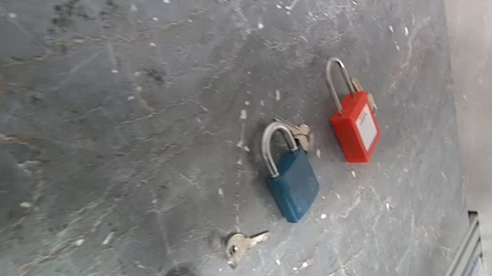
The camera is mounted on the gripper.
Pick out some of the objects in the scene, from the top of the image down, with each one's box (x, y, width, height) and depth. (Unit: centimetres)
red padlock: [325, 57, 55, 106], 30.4 cm
blue padlock: [261, 121, 58, 102], 24.7 cm
small metal key: [226, 231, 44, 37], 22.2 cm

